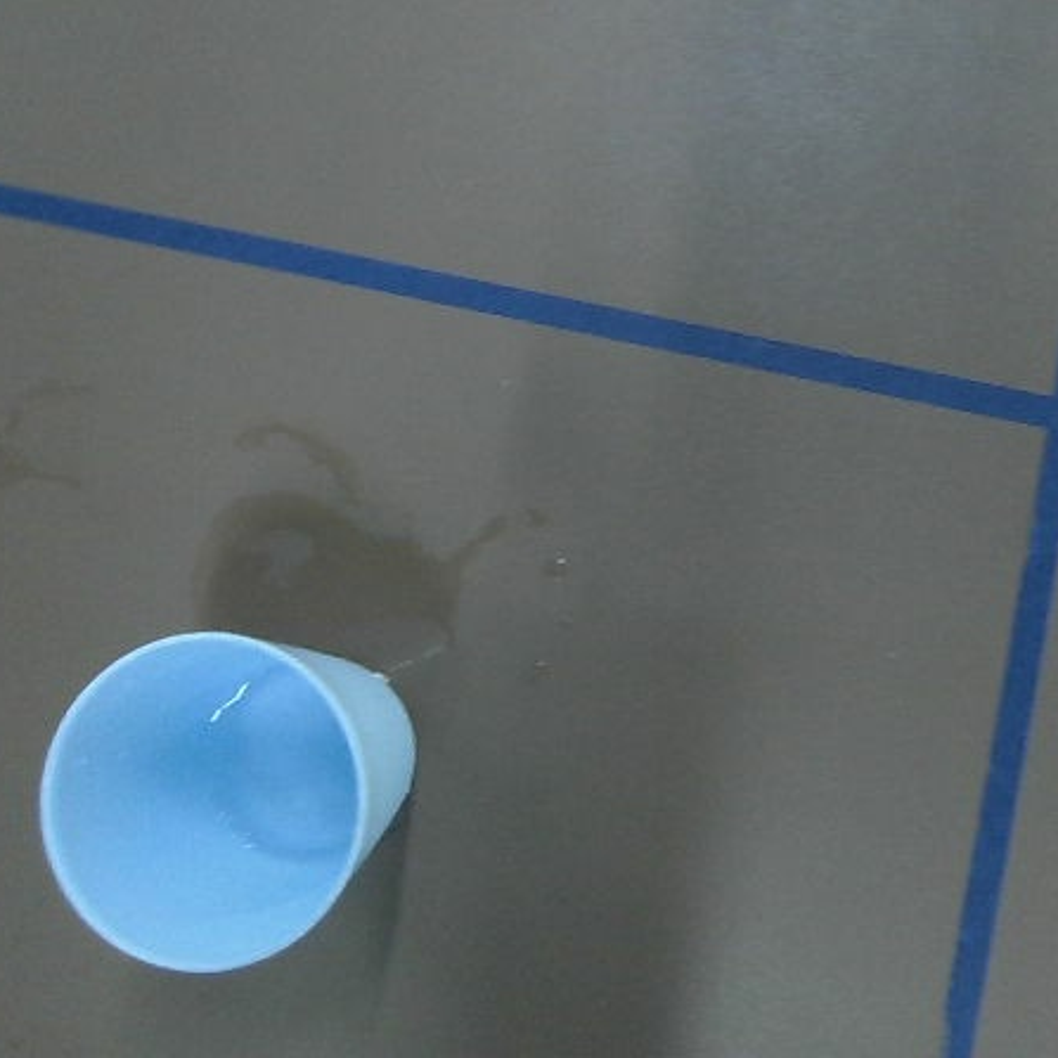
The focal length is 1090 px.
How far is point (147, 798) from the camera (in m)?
0.287
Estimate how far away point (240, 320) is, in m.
0.345
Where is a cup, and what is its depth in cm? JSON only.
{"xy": [226, 772], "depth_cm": 32.0}
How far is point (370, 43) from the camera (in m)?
0.351
